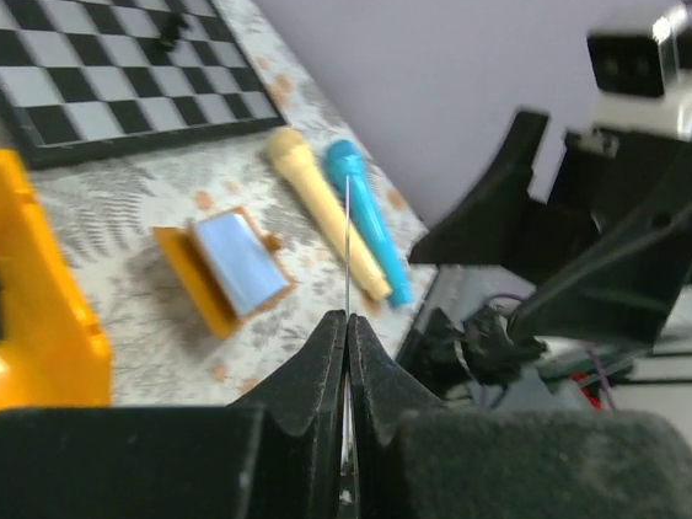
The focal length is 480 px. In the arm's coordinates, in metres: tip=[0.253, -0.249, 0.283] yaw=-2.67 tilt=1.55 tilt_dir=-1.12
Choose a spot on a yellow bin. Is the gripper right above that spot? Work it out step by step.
Yellow bin: pixel (51, 359)
Spot straight below the gripper: (55, 480)
Gap right in the picture ≈ -0.034 m
Gap up in the picture ≈ 0.063 m
Picture right, in the arm's axes = (cos(yaw), sin(yaw)) = (cos(-2.67), sin(-2.67)) = (-0.891, -0.454)
Picture up, in the arm's axes = (-sin(yaw), cos(yaw)) = (0.454, -0.891)
Move = gap right · picture right + gap up · picture up = -0.034 · (-0.891, -0.454) + 0.063 · (0.454, -0.891) = (0.059, -0.041) m
Target = tip + move = (0.253, -0.249) + (0.059, -0.041) = (0.312, -0.290) m
Distance to move = √(0.059² + (-0.041)²) = 0.072 m
Lined up (within 0.02 m)? 0.072 ≥ 0.02, so no
